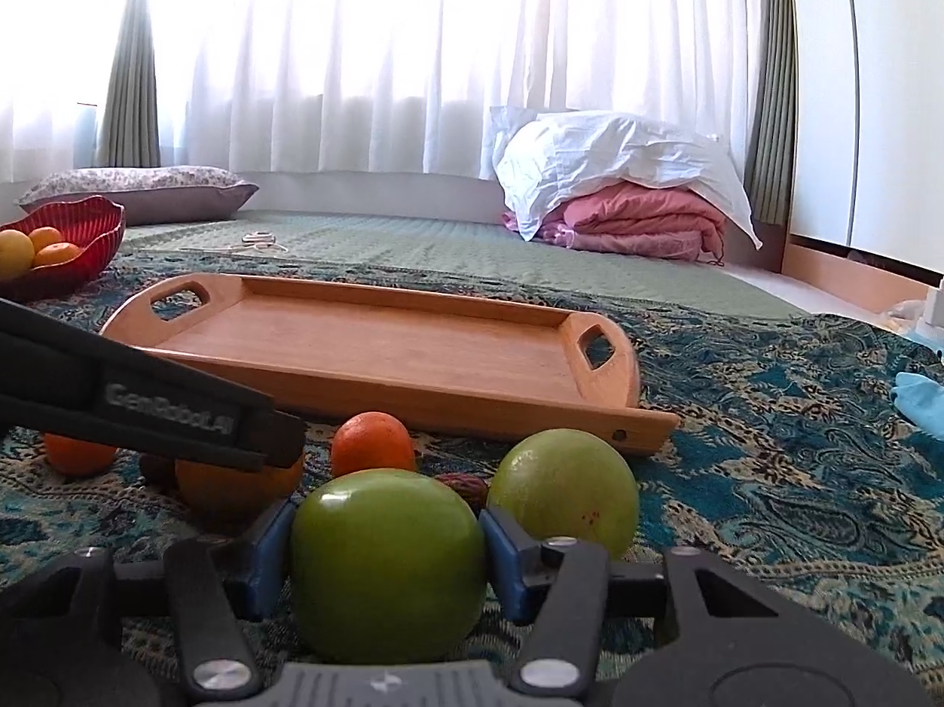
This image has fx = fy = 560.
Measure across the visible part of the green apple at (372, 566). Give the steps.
Actual span ≈ 4.2 cm
Edge pixels: (291, 566), (484, 566)
Span in pixels = 484 − 291 = 193 px
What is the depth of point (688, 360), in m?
0.47
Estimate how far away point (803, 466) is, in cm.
27.3
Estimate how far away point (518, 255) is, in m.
1.12
